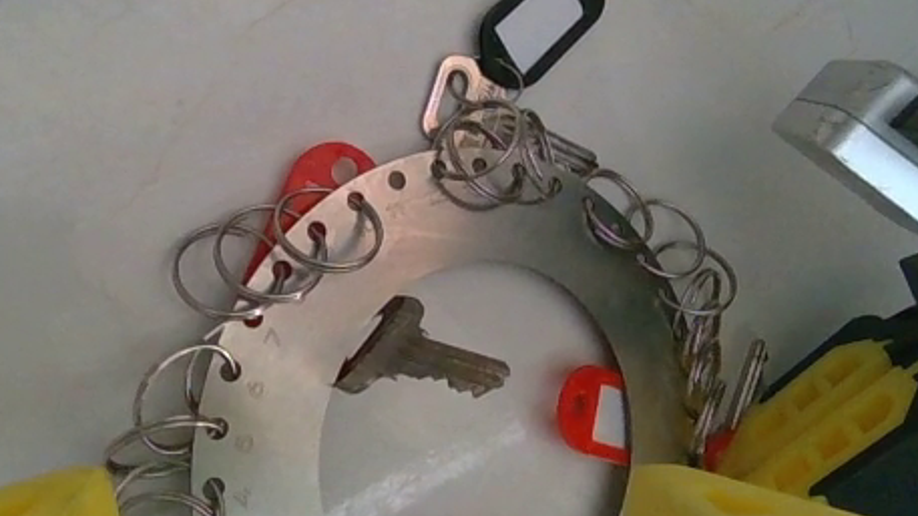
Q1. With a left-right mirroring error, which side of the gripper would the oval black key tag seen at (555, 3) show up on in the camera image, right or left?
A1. Left

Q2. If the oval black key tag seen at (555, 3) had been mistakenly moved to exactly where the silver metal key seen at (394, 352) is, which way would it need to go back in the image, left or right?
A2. Right

